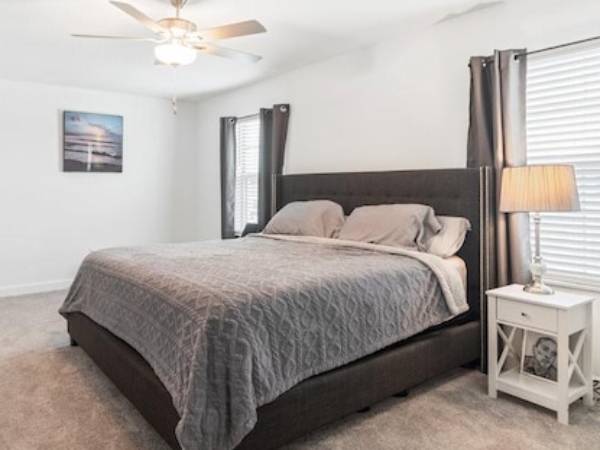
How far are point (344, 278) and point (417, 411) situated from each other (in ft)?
2.76

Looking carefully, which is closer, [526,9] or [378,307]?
[378,307]

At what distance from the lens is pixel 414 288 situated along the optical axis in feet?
8.80

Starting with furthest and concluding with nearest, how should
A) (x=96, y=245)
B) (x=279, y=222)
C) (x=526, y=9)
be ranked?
(x=96, y=245) → (x=279, y=222) → (x=526, y=9)

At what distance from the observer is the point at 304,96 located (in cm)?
459

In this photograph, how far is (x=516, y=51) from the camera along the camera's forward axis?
3.06 metres

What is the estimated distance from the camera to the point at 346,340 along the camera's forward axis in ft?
7.40

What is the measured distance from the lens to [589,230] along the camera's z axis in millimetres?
2902

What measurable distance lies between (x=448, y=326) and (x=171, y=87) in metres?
4.06

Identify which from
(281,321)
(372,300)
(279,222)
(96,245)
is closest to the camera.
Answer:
(281,321)

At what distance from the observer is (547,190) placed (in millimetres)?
2558

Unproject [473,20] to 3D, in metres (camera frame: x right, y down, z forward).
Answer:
(1.21, -1.45, 3.30)

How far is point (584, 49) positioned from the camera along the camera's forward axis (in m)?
2.85

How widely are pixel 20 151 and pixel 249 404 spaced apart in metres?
4.42

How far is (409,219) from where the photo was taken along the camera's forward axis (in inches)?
129

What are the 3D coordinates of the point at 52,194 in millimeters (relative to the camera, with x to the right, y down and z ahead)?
(-2931, -357, 4981)

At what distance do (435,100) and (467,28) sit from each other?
53 centimetres

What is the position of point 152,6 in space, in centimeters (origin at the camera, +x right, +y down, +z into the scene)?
(-99, -146, 284)

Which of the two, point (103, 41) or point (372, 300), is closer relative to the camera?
point (372, 300)

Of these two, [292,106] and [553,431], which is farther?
[292,106]

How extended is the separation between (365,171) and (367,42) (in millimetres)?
1100

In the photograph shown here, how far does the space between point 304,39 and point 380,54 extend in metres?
0.68

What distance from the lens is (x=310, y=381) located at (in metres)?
2.10
